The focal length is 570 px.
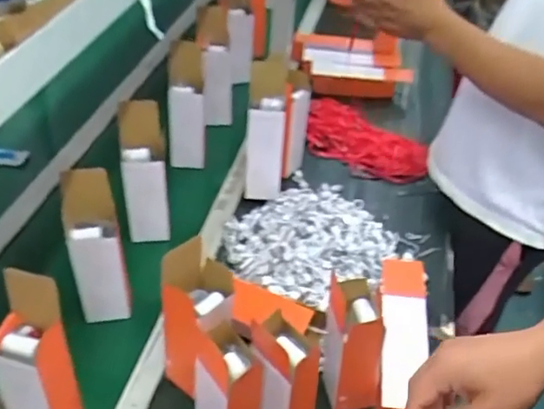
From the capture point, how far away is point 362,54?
1417 mm

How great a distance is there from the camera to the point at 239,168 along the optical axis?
1166mm

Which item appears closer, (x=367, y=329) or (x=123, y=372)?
(x=367, y=329)

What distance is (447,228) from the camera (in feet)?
3.406

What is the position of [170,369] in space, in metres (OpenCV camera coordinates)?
(-0.140, 0.228, 0.785)

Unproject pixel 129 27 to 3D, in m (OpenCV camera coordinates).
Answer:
(-0.268, -0.333, 1.077)

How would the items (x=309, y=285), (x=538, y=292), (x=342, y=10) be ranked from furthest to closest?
(x=342, y=10), (x=538, y=292), (x=309, y=285)

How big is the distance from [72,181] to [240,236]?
0.336 m

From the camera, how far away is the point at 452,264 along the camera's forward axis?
3.295ft

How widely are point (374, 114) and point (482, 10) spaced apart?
77.8 cm

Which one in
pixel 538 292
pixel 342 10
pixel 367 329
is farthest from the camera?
pixel 342 10

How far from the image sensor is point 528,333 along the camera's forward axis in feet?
1.576

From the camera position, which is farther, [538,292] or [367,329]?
[538,292]

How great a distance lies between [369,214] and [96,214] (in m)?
0.467

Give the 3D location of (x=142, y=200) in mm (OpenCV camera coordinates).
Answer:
(-220, -7, 968)

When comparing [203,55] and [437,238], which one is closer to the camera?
[437,238]

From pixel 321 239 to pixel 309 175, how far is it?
241mm

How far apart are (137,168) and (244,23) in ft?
2.120

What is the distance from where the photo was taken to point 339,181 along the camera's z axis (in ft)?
3.782

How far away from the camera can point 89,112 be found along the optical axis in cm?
133.4

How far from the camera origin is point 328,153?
1234 mm

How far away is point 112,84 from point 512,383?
105.4cm

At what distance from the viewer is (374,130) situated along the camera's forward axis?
1.314 meters
